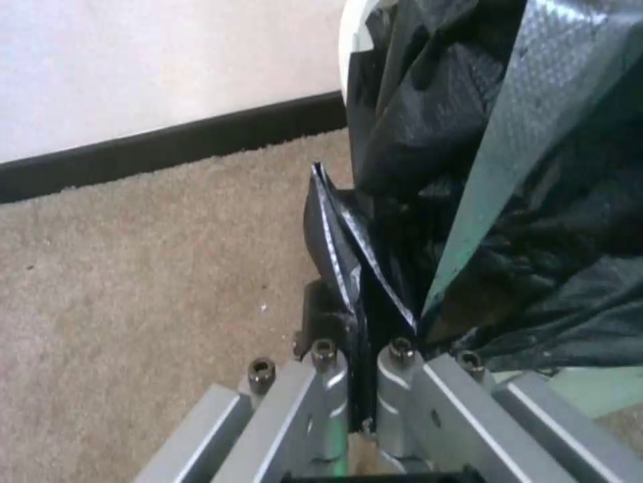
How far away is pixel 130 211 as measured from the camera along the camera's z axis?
1.527 feet

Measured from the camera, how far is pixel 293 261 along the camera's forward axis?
41.7cm

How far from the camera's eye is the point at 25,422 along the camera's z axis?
343 mm

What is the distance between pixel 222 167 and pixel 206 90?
3.30 inches

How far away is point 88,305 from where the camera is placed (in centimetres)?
40.2

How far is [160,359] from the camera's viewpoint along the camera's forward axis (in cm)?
36.6

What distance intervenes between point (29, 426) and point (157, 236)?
204 mm

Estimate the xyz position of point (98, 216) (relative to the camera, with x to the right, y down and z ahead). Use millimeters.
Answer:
(-324, -30, 464)

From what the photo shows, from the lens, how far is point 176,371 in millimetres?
359

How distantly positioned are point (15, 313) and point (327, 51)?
0.477 meters

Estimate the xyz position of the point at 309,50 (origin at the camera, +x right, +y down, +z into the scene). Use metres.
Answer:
(-0.019, -0.200, 0.450)

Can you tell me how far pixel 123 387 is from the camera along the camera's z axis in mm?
354

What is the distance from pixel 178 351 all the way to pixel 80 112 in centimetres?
29.1

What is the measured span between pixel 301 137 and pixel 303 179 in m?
0.065

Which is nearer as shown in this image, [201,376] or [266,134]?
[201,376]

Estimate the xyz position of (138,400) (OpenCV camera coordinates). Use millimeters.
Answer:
(-198, 126, 346)

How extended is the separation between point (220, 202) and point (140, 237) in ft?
0.370

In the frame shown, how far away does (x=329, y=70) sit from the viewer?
0.474 meters

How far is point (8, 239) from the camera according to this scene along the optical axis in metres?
0.448
